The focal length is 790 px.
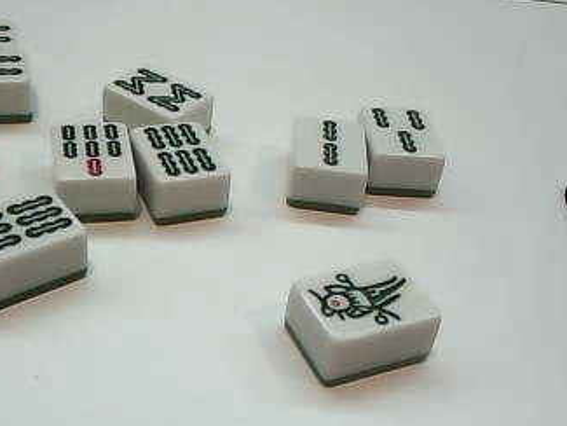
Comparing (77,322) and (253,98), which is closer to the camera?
(77,322)

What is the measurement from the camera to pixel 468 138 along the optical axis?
1.368 ft

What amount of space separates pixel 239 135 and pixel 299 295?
0.137 metres

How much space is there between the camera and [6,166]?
344mm

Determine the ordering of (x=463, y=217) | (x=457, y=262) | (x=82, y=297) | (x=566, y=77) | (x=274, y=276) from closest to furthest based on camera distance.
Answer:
(x=82, y=297) < (x=274, y=276) < (x=457, y=262) < (x=463, y=217) < (x=566, y=77)

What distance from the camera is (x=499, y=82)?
47.3 cm

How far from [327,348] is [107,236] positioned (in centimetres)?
10.7

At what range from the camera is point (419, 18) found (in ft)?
1.758

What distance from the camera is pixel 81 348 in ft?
0.873

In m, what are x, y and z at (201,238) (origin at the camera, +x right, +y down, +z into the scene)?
(-0.034, 0.010, 0.322)

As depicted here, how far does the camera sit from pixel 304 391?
10.48 inches

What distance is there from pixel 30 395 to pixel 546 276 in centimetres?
21.0

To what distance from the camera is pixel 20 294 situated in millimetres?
278

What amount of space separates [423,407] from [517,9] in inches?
15.01

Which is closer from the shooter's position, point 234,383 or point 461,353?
point 234,383

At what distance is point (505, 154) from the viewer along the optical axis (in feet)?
1.341

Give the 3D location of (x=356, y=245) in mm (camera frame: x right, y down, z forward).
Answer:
(30, 14, 334)

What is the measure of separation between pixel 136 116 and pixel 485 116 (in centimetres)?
19.2

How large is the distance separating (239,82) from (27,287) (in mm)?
197

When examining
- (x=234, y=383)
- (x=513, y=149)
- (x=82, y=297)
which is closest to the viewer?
(x=234, y=383)

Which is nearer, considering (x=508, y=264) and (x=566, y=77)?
(x=508, y=264)

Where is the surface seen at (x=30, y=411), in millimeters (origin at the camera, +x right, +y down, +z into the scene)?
(-79, 62, 243)

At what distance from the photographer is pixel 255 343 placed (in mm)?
281
